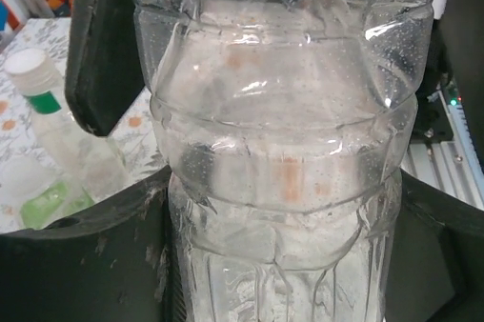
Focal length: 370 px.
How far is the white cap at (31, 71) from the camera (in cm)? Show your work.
Real size ≈ 4.5 cm
Endpoints: (20, 52), (44, 92)
Size in the image = √((44 − 20)² + (92 − 52)²) = 47 px
Depth = focal length × real size / size in the image = 370 × 4.5 / 47 = 35.4 cm
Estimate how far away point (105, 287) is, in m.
0.065
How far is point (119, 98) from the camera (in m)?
0.089
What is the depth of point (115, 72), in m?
0.086
